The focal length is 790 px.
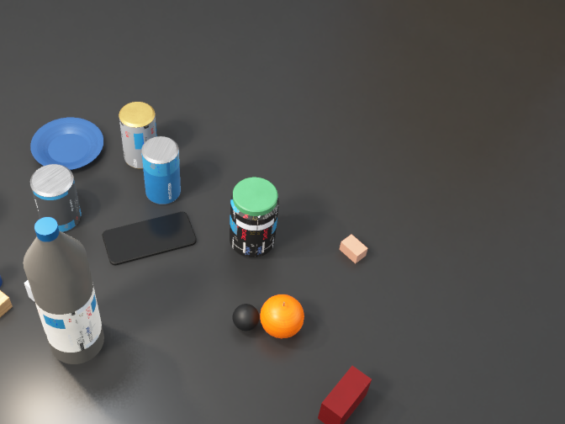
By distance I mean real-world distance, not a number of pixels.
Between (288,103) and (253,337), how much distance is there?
22.18 inches

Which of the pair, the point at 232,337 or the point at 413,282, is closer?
the point at 232,337

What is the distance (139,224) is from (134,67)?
0.432 m

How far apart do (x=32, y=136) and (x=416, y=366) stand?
0.859 m

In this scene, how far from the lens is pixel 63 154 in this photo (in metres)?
1.524

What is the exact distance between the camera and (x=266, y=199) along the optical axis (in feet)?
4.336

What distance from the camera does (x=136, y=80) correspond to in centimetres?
167.2

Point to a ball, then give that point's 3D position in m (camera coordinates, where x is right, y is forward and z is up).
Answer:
[245, 317], at (-0.060, 1.287, -0.172)

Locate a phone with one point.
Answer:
(149, 238)

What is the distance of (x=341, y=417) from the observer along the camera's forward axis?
1177 mm

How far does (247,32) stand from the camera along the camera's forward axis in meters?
1.793

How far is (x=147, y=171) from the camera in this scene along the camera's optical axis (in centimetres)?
140.4

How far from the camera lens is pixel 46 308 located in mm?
1126

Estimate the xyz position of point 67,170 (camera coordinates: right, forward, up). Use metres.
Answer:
(-0.374, 1.363, 0.073)

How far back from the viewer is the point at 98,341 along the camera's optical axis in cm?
125.4

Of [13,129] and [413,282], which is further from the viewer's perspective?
[13,129]

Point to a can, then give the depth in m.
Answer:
(136,130), 1.433 m

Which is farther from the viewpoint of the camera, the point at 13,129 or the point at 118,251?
the point at 13,129

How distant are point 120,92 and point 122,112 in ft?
0.718

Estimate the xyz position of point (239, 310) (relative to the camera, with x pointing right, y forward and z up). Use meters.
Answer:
(-0.071, 1.295, -0.161)
